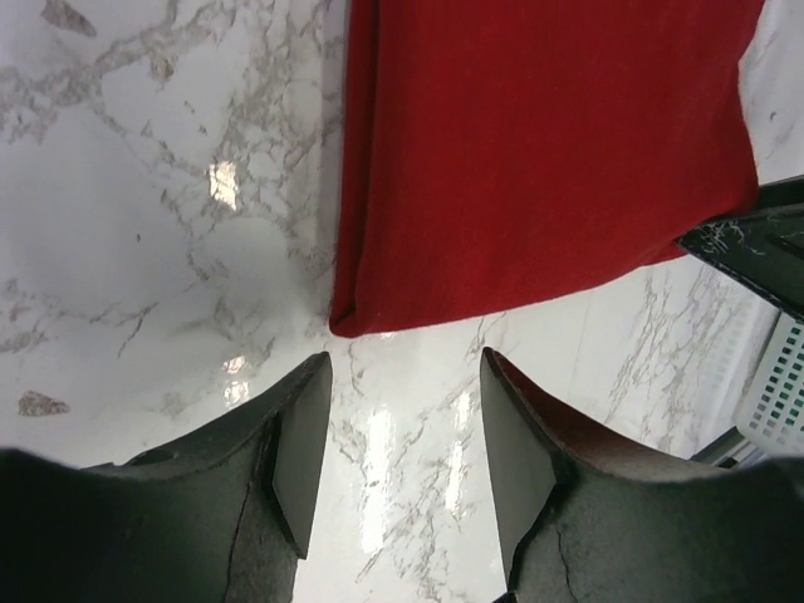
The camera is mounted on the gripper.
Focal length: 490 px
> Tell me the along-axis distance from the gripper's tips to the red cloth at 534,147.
7.4cm
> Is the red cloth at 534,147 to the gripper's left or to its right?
right
